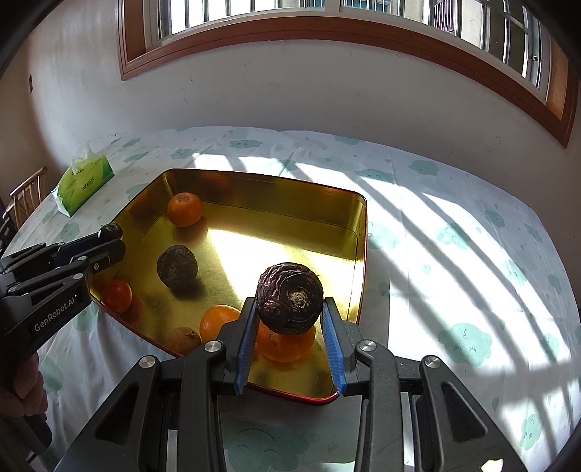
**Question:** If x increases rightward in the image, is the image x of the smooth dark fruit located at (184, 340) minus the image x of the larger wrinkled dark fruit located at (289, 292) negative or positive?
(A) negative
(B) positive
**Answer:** A

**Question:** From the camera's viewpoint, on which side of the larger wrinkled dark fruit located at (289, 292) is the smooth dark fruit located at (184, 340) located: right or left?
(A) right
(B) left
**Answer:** B

